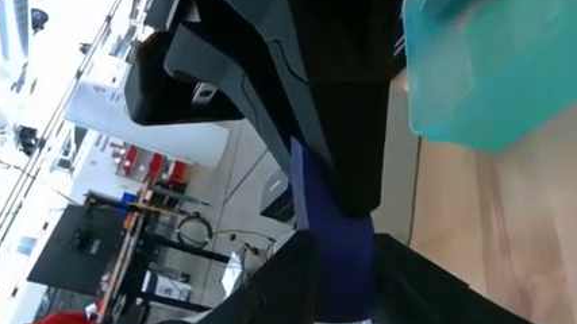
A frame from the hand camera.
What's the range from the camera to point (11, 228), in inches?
137.6in

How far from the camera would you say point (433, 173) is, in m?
0.371m

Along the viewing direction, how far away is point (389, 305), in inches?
3.3in

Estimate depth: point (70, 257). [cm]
279.0cm

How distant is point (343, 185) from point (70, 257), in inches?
121.3in

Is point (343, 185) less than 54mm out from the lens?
No

